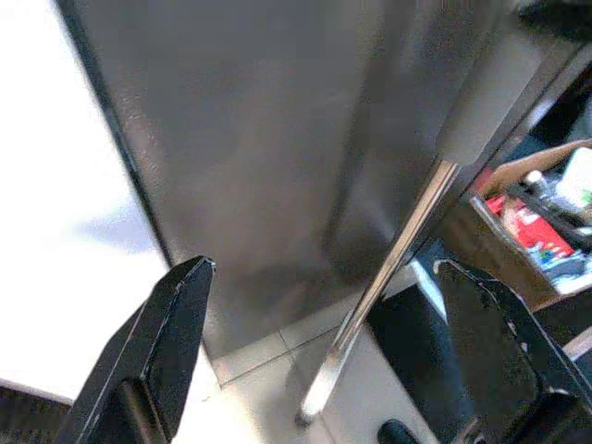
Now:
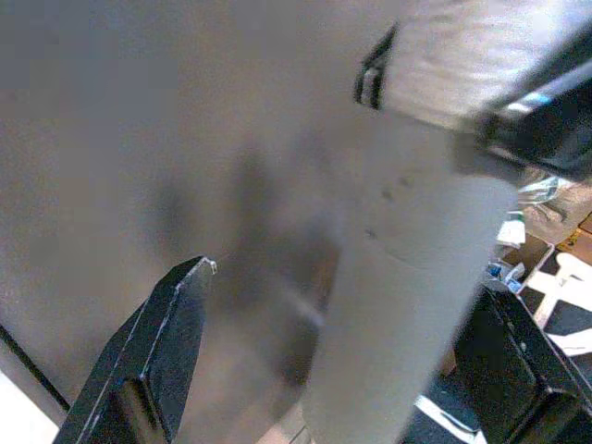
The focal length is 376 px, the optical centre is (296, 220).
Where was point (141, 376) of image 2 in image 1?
on the gripper
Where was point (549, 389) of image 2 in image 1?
on the gripper
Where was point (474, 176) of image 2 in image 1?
moved
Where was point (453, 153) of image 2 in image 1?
moved
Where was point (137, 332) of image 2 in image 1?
on the gripper
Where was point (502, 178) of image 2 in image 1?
moved
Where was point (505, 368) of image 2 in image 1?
on the gripper
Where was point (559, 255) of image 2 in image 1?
out of view
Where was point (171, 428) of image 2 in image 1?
on the gripper
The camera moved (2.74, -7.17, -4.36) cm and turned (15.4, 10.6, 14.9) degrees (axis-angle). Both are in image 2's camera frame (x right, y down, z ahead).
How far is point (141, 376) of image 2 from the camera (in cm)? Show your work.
Same point in image 1: it moves with the camera, so can't triangulate
Estimated depth ≈ 6.5 cm
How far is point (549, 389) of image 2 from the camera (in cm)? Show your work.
Same point in image 1: it moves with the camera, so can't triangulate
Estimated depth ≈ 6.6 cm
